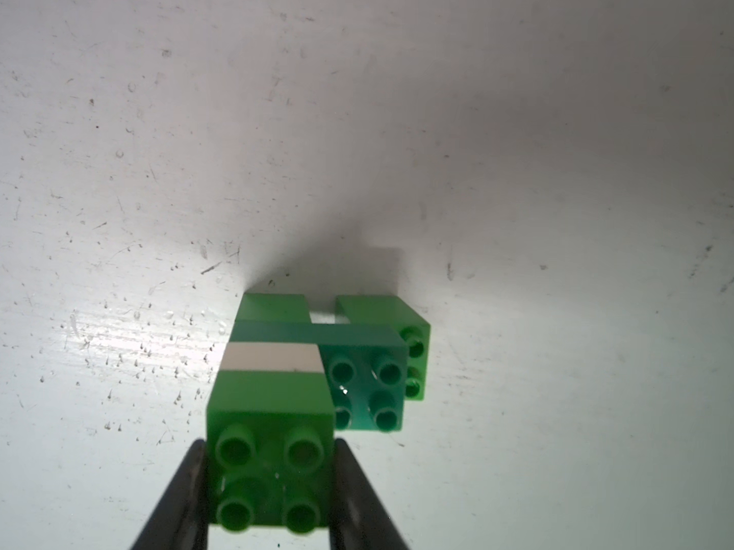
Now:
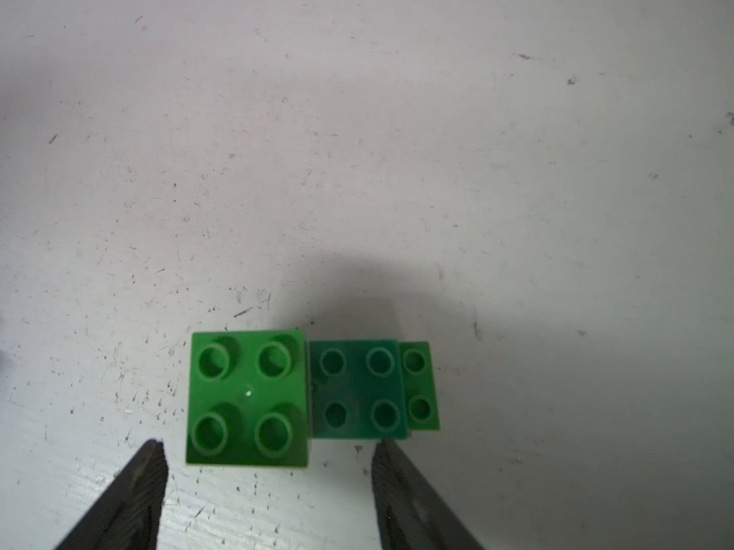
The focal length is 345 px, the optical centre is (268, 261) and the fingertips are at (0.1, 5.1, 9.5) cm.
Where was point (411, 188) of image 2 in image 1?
[402, 104]
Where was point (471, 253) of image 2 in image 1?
[458, 189]
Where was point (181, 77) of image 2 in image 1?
out of view
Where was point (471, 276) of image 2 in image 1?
[454, 214]
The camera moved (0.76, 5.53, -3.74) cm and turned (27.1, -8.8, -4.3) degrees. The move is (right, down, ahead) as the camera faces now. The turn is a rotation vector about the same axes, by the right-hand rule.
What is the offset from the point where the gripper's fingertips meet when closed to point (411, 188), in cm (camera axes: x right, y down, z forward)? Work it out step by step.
Match in image 1: (402, 104)
Lens distortion: small
Without the rotation = (402, 104) rotated by (-27.1, 8.8, 4.3) degrees = (458, 284)
Parallax in y = 284 - 188 = 96 px
Pixels from centre = 284 - 261 = 23 px
Depth = (focal length · move down - pixels from centre · move ahead) / parallax = (345 · 5.53 - 23 · (-3.74)) / 96 = (1907.85 - (-86.02)) / 96 = 1993.87 / 96 = 20.8 cm
Right of the camera ≈ 8.6 cm
Down from the camera ≈ -4.1 cm
Offset = (right, down, depth) - fingertips = (8.6, -4.1, 20.8) - (0.1, 5.1, 9.5) = (8.5, -9.2, 11.3) cm
Between the fingers? no
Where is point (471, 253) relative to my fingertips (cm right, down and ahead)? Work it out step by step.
Match in image 1: (458, 189)
Lens distortion: small
Without the rotation = (458, 189) rotated by (-27.1, 8.8, 4.3) degrees = (540, 376)
Parallax in y = 376 - 253 = 123 px
Pixels from centre = 376 - 261 = 115 px
Depth = (focal length · move down - pixels from centre · move ahead) / parallax = (345 · 5.53 - 115 · (-3.74)) / 123 = (1907.85 - (-430.1)) / 123 = 2337.95 / 123 = 19.0 cm
Right of the camera = (x - centre x) · depth / focal length = (471 - 268) · 19.0 / 345 = 11.2 cm
Down from the camera = (y - centre y) · depth / focal length = (253 - 261) · 19.0 / 345 = -0.4 cm
Offset = (right, down, depth) - fingertips = (11.2, -0.4, 19.0) - (0.1, 5.1, 9.5) = (11.1, -5.5, 9.5) cm
Between the fingers? no
